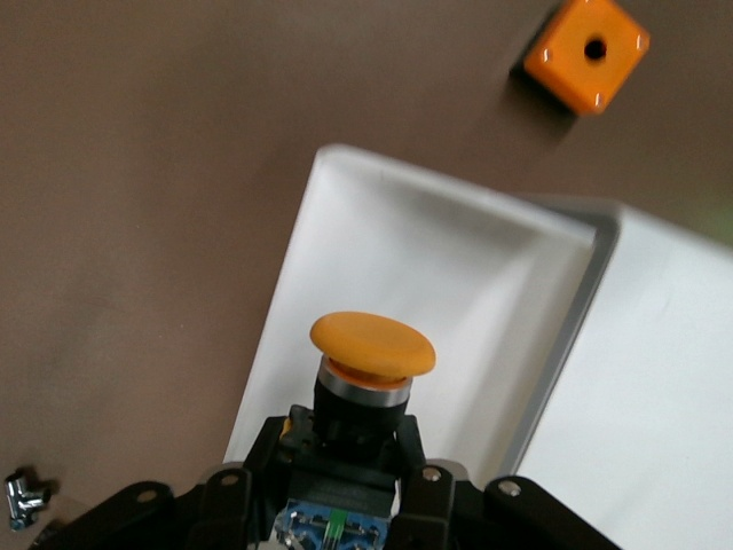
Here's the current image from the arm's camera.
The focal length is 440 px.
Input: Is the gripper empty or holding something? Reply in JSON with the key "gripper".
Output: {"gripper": "holding something"}
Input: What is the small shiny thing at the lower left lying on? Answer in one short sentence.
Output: It is lying on the brown surface.
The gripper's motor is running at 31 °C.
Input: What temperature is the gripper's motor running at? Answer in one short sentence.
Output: The gripper's motor is running at 31 °C.
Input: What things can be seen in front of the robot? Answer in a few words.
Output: Orange push button, orange box, white tray, metal fitting
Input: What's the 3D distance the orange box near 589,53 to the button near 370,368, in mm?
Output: 385 millimetres
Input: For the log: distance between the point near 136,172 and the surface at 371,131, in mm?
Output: 225 millimetres
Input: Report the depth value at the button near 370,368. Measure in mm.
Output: 129 millimetres
